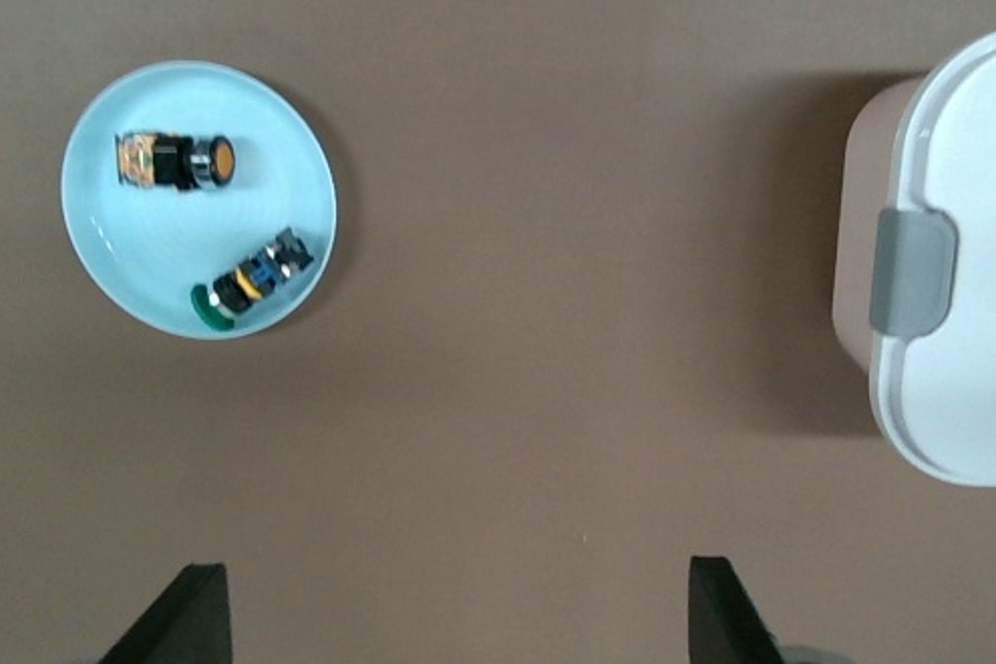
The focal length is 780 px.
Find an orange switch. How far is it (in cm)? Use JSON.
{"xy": [180, 159], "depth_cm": 49.6}
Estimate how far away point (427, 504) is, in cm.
58.3
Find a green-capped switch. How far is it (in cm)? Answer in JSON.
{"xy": [254, 284], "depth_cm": 51.0}
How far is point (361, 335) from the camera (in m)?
0.555
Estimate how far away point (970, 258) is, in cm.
38.0
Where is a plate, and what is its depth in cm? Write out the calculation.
Position in the image: (123, 236)
Edge pixels: (61, 200), (337, 200)
Size in the image = 337 - 61 = 276 px
True size ≈ 18.5 cm
Distance from the camera = focal length × true size / size in the image = 780 × 18.5 / 276 = 52.3 cm
